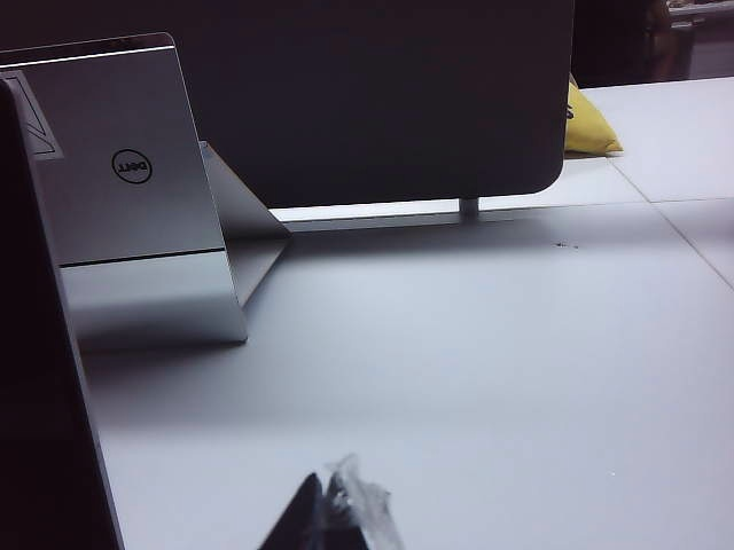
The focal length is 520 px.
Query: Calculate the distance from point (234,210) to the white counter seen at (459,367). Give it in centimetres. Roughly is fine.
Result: It's about 29 cm.
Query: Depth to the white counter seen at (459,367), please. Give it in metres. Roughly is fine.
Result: 0.38 m from the camera.
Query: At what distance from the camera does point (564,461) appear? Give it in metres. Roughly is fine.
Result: It's 0.29 m away.
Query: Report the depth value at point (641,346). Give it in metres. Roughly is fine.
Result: About 0.38 m from the camera.
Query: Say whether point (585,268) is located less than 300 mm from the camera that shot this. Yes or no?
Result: No
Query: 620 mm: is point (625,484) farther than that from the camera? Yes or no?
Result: No
